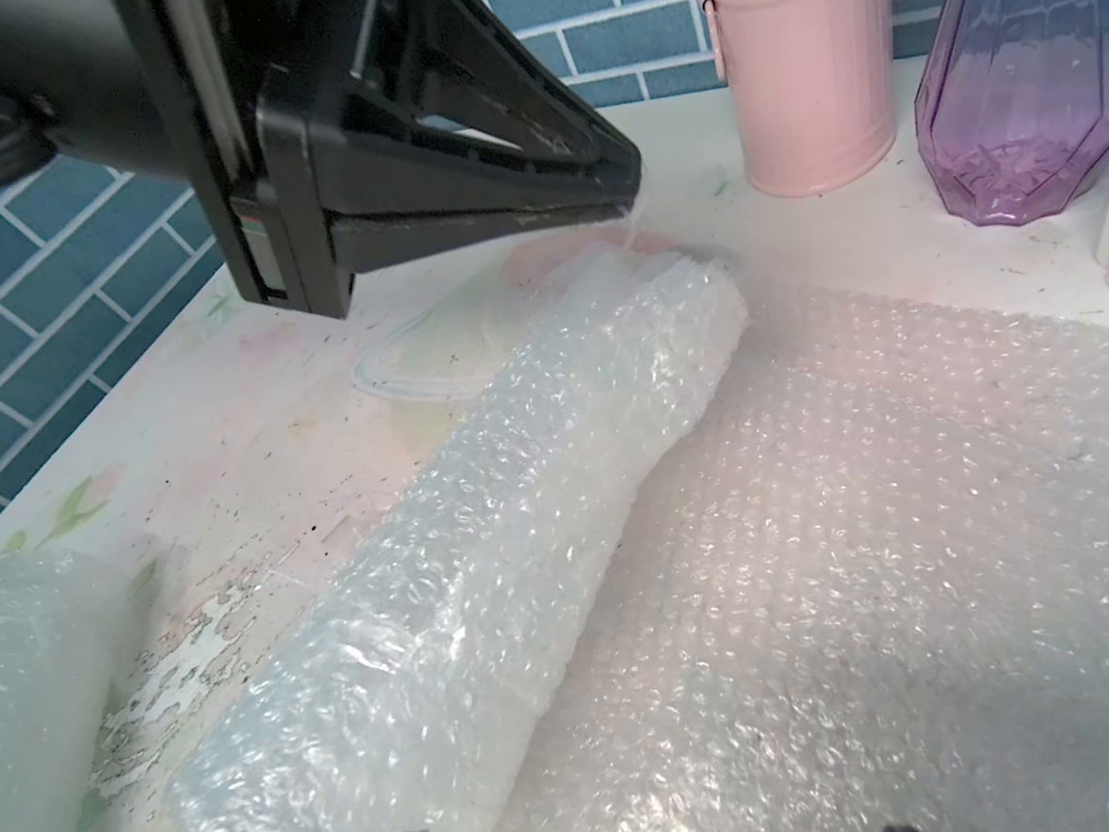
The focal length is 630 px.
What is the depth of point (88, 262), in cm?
59.9
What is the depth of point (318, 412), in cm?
43.9
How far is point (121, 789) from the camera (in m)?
0.318
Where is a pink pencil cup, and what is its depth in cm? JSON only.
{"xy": [794, 7], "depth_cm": 30.3}
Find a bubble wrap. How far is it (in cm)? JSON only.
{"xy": [371, 743], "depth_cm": 17.6}
